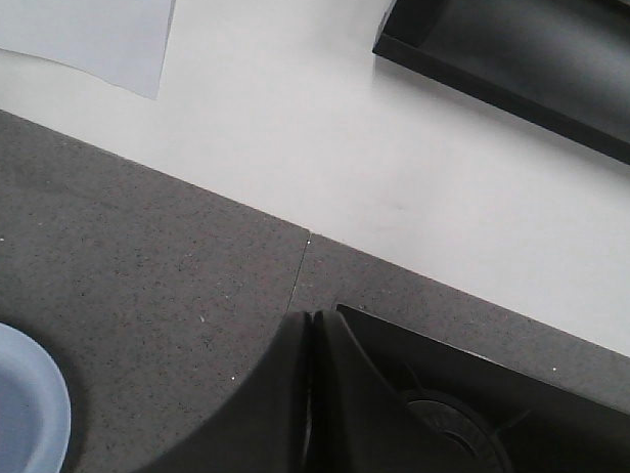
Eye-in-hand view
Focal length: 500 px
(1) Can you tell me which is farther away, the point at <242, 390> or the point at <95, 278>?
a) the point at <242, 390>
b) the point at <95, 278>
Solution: b
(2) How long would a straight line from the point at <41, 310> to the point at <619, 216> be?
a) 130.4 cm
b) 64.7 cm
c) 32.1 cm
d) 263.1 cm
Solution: b
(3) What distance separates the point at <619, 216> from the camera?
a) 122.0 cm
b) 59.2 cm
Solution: b
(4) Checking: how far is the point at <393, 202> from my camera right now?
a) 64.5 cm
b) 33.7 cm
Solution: a
